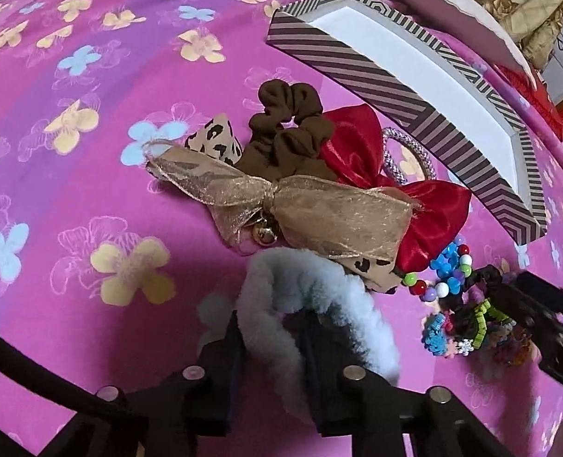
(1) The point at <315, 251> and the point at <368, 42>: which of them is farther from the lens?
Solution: The point at <368, 42>
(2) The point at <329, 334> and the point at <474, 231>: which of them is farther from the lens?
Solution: The point at <474, 231>
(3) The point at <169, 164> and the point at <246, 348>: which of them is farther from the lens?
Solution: The point at <169, 164>
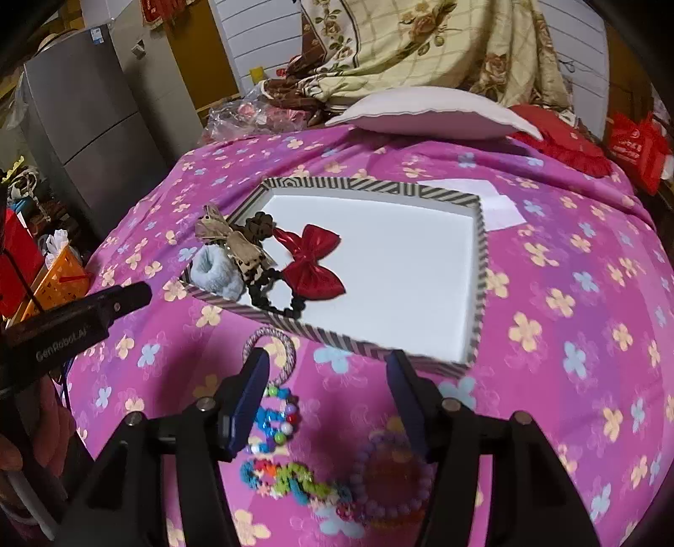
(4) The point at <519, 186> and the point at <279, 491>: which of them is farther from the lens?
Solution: The point at <519, 186>
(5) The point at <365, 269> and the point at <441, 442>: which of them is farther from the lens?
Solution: The point at <365, 269>
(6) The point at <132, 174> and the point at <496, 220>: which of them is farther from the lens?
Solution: The point at <132, 174>
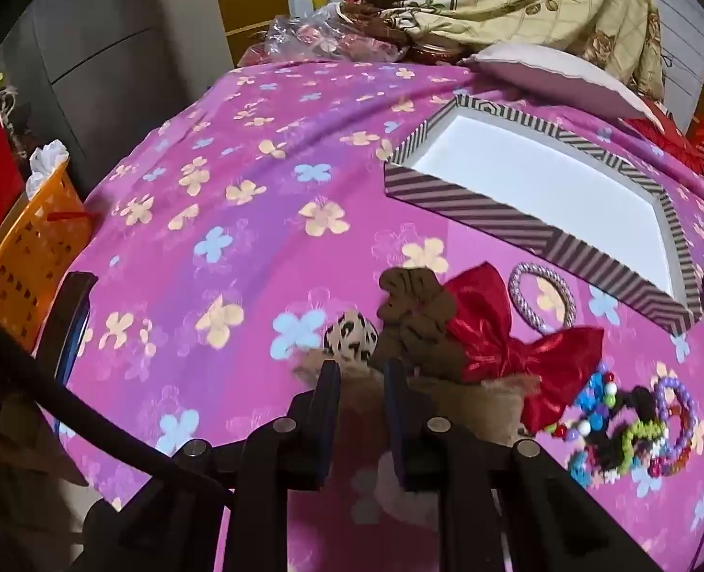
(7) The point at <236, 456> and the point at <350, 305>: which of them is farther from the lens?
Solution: The point at <350, 305>
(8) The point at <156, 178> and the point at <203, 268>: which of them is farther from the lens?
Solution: The point at <156, 178>
